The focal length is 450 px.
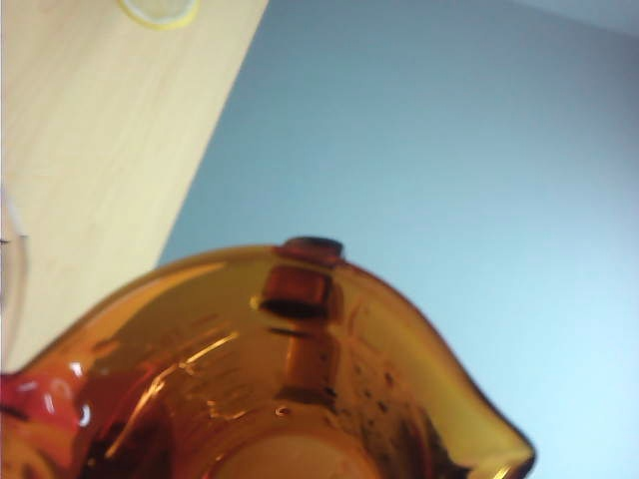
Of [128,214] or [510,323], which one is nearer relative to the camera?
[128,214]

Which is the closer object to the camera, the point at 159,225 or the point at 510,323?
the point at 159,225

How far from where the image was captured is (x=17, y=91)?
321 mm

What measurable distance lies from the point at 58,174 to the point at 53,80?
3.16 inches

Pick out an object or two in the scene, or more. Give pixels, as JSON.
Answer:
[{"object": "tilted cup", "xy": [290, 369]}]

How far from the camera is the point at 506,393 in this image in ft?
2.522

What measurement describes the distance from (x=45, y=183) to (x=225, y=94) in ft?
1.280

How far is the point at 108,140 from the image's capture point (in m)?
0.448

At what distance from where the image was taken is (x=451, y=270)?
2.701 ft

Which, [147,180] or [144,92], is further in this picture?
[147,180]

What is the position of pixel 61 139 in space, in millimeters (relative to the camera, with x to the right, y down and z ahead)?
(-221, -83, 382)

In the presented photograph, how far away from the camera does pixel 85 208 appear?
44.5 centimetres

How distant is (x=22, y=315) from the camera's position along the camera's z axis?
15.83 inches

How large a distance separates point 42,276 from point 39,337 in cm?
6.6

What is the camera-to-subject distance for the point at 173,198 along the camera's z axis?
2.113ft

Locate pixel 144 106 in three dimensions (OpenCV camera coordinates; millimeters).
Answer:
(-196, -143, 494)

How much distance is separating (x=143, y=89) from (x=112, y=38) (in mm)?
79

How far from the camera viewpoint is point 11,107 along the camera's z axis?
31.9 centimetres
